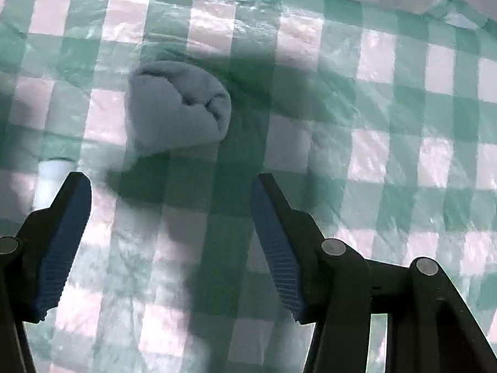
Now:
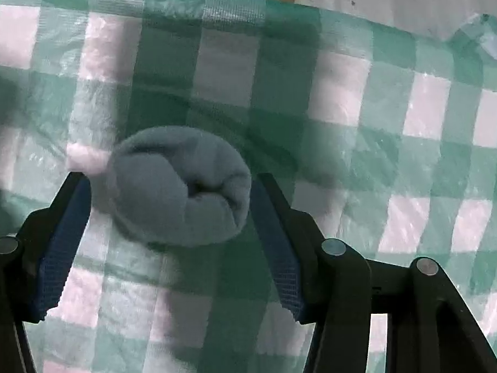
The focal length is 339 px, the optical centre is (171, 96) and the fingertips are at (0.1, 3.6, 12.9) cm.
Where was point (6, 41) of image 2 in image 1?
[44, 16]
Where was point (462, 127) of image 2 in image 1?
[413, 75]
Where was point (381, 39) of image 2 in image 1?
[331, 5]
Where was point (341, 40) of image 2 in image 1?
[298, 6]
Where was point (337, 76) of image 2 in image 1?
[297, 33]
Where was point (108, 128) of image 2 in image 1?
[124, 74]
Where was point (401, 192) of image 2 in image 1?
[361, 126]
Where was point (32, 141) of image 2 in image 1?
[63, 90]
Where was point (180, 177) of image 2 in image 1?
[178, 94]
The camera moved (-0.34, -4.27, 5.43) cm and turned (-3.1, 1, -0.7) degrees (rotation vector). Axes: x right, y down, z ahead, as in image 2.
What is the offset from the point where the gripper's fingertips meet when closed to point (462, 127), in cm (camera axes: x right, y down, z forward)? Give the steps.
In image 1: (413, 75)
Lens distortion: too large to triangulate
Depth by eye ≈ 14.6 cm
Right of the camera ≈ 17.3 cm
Down from the camera ≈ 1.9 cm
Offset = (right, down, depth) − fingertips = (17.3, 1.9, 14.6) − (0.1, 3.6, 12.9) = (17.2, -1.7, 1.7) cm
Between the fingers? no
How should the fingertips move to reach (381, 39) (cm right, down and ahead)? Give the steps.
In image 1: (331, 5)
Lens distortion: too large to triangulate
Depth by eye ≈ 15.2 cm
Right of the camera ≈ 11.0 cm
Down from the camera ≈ -3.0 cm
Offset = (right, down, depth) − fingertips = (11.0, -3.0, 15.2) − (0.1, 3.6, 12.9) = (10.9, -6.6, 2.3) cm
Between the fingers? no
